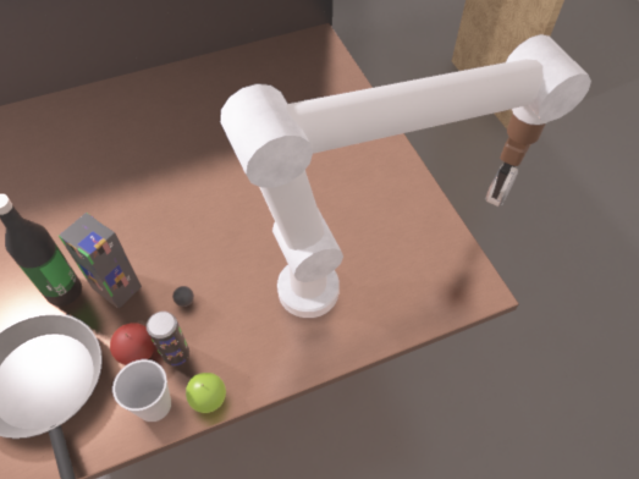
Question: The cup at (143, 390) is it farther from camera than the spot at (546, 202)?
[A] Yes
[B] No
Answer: [B] No

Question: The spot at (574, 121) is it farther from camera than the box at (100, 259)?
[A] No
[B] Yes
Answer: [B] Yes

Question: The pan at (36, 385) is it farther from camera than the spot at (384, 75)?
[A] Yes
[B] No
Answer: [B] No

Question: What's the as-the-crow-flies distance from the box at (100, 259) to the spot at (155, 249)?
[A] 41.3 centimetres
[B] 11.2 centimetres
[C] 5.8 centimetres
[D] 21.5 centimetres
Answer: [D] 21.5 centimetres

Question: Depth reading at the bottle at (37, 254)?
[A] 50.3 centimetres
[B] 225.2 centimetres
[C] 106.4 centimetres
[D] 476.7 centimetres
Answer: [C] 106.4 centimetres

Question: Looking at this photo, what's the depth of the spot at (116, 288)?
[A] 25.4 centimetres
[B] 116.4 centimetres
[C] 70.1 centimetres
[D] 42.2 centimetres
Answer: [B] 116.4 centimetres

